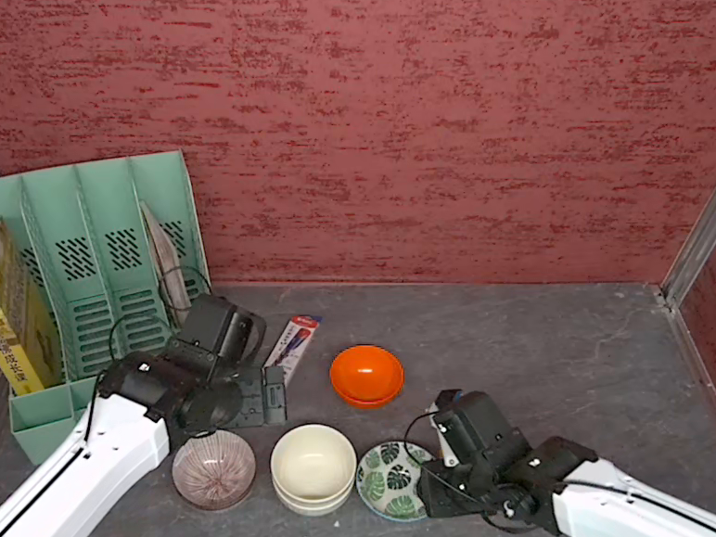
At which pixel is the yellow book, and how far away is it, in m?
(11, 305), 0.897 m
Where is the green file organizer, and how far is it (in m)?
(108, 244), 1.139 m
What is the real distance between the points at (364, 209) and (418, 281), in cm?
19.7
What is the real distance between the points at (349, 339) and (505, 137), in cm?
40.8
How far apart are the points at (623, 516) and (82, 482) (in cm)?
42.4
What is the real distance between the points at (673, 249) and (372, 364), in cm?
61.0
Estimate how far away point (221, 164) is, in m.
1.071
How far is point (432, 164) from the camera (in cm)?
106.9
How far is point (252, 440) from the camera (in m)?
0.928
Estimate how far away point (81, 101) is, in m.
0.986
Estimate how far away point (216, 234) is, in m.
1.184
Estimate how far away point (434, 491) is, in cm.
77.3
